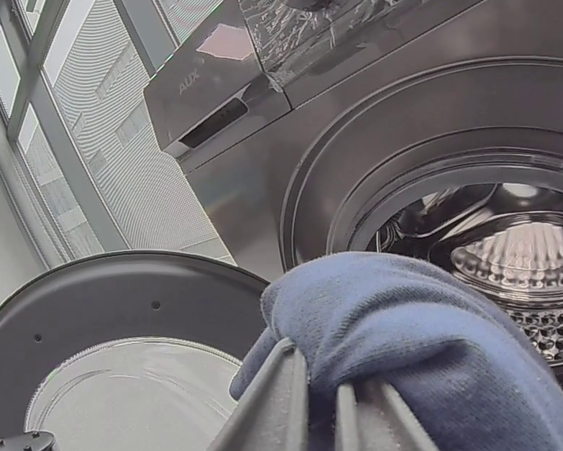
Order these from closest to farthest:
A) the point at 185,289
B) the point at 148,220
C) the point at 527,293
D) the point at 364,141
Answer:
the point at 364,141
the point at 185,289
the point at 527,293
the point at 148,220

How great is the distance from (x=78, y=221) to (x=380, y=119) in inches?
122.47

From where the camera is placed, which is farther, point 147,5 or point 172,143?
point 147,5

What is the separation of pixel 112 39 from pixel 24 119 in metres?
1.86

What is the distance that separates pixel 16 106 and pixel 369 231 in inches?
140.14

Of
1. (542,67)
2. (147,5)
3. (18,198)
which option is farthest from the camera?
(18,198)

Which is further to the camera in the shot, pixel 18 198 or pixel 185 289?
pixel 18 198

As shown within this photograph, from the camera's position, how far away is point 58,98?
7.674 feet

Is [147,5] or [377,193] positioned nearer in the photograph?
[377,193]

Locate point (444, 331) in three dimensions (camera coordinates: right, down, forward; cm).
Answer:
(3.5, 2.4, 7.8)

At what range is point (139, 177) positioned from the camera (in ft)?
6.79

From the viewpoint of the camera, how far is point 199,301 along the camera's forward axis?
1.237 ft

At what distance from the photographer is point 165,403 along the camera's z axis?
35.8 centimetres

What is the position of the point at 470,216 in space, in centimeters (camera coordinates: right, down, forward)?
(30.6, -0.6, 56.9)

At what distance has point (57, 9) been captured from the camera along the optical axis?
5.868 feet

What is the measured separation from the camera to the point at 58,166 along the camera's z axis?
2690 mm

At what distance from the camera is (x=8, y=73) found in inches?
105.53

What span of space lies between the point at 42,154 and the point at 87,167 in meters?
0.78

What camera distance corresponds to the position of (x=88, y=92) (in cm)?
201.5

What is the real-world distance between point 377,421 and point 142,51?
154.2 centimetres

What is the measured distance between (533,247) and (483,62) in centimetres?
45.6

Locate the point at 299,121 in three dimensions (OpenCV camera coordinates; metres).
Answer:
(0.015, -0.087, 0.308)

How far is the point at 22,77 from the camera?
7.591ft
